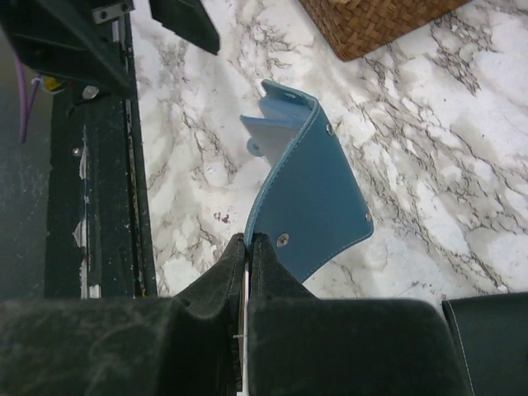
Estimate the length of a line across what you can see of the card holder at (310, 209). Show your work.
Actual size ≈ 9.2 cm
Edges: (259, 117), (323, 263)
Size in pixels = √((323 − 259)² + (263 − 117)²) = 159 px
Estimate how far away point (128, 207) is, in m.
0.401
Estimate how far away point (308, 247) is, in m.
0.173
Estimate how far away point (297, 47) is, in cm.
41.0
